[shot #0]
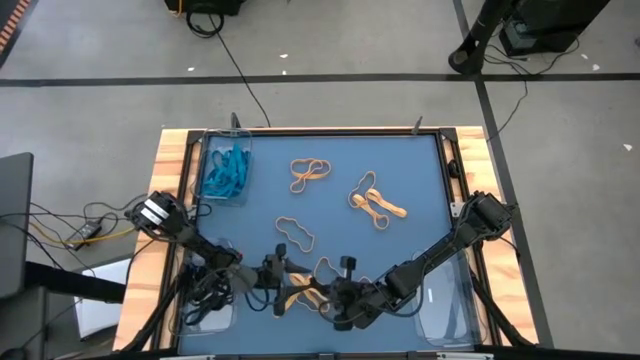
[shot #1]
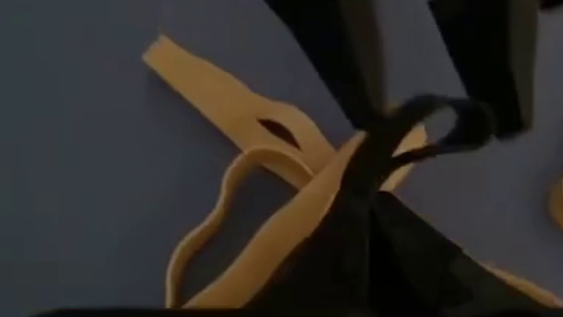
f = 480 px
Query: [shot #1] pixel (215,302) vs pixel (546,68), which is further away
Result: Pixel (546,68)
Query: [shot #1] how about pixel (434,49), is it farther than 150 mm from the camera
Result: Yes
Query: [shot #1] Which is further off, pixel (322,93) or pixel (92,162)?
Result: Pixel (322,93)
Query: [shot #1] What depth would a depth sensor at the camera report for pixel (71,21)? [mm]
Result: 265 mm
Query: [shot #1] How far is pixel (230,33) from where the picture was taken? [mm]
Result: 270 mm
